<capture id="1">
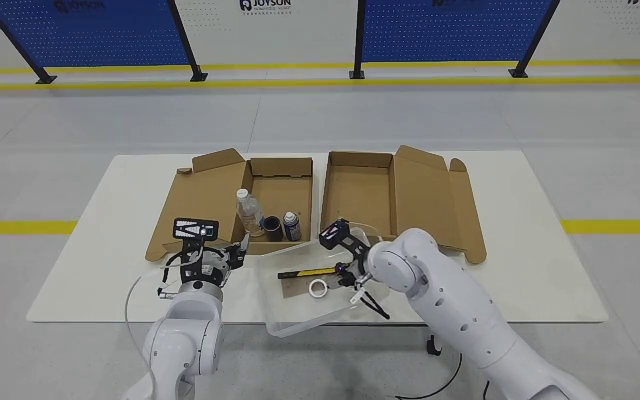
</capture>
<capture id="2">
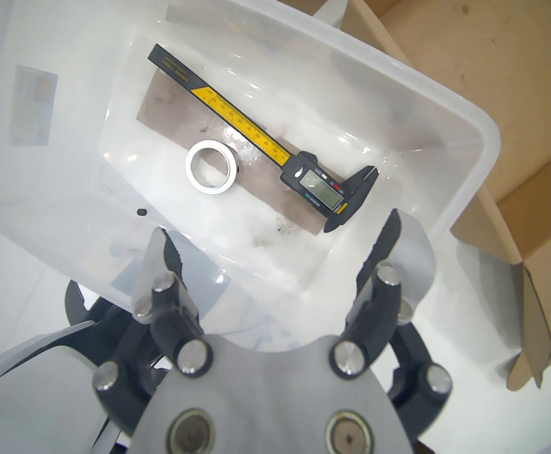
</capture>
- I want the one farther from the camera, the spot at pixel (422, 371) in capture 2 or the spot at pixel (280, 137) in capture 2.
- the spot at pixel (280, 137) in capture 2
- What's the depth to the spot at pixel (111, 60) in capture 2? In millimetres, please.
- roughly 184 millimetres
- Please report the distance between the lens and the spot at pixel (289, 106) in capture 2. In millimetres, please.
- roughly 184 millimetres
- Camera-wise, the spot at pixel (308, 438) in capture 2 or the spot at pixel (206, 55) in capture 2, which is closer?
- the spot at pixel (308, 438) in capture 2
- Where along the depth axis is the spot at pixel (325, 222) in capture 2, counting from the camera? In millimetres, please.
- roughly 205 millimetres
